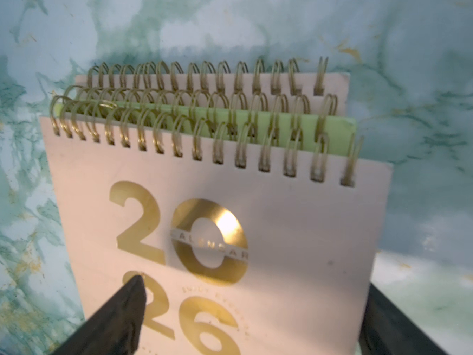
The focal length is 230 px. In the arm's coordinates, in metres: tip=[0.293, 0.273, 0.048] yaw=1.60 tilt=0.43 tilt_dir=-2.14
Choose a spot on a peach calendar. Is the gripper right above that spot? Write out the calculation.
Peach calendar: at (220, 233)
Spot straight below the gripper: (242, 288)
Offset right in the image ~ -0.008 m
Offset up in the image ~ 0.022 m
Image right, in the arm's axes = (cos(yaw), sin(yaw)) = (cos(1.60), sin(1.60)) = (-0.029, 1.000)
Image up, in the arm's axes = (-sin(yaw), cos(yaw)) = (-1.000, -0.029)
Move = offset right * image right + offset up * image up = -0.008 * (-0.029, 1.000) + 0.022 * (-1.000, -0.029) = (-0.022, -0.009) m
Target = tip + move = (0.293, 0.273) + (-0.022, -0.009) = (0.271, 0.264) m
Distance to move = sqrt((-0.022)**2 + (-0.009)**2) = 0.024 m
Lined up (within 0.02 m)? 0.024 >= 0.02, so no
